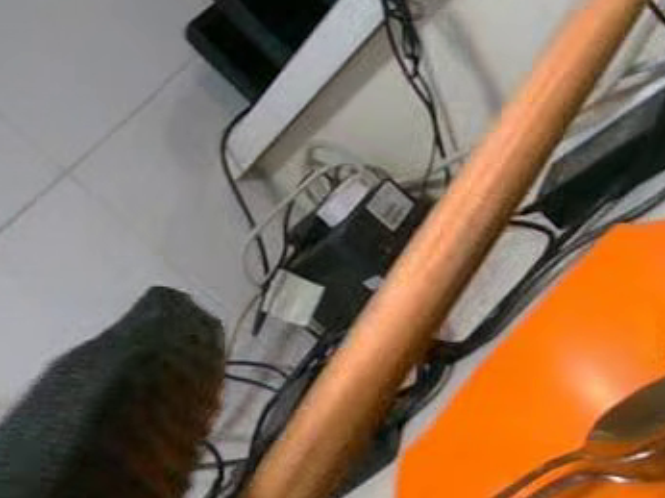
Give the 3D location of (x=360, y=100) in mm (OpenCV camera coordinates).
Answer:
(28, -140, 734)

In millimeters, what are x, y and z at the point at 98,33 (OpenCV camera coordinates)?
(-257, -239, 891)

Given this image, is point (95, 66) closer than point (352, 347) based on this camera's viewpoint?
No

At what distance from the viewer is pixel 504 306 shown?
53.2cm

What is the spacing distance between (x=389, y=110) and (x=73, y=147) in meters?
0.350

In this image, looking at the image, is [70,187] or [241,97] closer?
[70,187]

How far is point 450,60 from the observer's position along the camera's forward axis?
0.629 metres

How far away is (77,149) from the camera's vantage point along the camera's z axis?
2.770ft

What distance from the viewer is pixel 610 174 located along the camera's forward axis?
0.521 metres

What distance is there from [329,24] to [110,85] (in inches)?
13.09

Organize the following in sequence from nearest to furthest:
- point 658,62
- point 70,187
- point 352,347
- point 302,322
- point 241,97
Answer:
point 352,347 < point 658,62 < point 302,322 < point 70,187 < point 241,97

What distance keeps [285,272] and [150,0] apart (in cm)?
40.4

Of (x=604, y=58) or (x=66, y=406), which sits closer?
(x=66, y=406)

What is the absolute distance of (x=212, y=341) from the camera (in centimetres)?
9.6

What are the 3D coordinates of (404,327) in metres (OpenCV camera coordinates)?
(0.009, 0.010, 0.095)

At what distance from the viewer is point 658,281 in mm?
311

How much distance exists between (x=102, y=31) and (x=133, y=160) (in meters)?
0.155

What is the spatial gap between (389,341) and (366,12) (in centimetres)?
55.5

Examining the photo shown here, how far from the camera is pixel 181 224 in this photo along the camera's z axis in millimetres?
863

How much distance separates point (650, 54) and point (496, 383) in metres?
0.279

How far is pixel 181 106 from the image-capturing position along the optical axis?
2.959 ft

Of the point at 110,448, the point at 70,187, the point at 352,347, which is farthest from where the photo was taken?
the point at 70,187

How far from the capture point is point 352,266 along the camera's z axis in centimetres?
69.6
